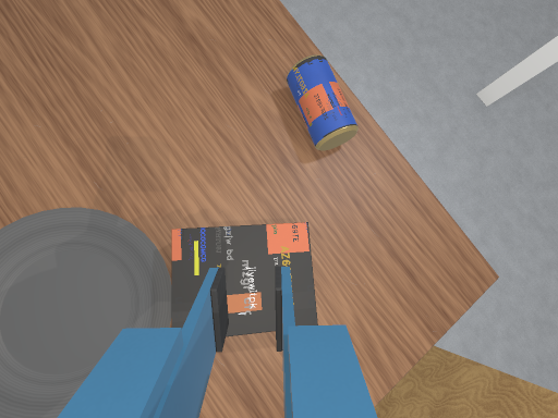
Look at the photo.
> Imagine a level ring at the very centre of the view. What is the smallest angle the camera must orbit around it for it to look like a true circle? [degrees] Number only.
15
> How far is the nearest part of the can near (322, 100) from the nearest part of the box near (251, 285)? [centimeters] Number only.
11.9
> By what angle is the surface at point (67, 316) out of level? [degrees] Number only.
0
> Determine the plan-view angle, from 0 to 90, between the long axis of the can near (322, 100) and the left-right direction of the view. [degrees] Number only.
68
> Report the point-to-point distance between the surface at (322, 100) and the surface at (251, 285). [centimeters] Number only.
26.0
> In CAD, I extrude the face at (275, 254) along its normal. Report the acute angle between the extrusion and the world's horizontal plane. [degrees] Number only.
90
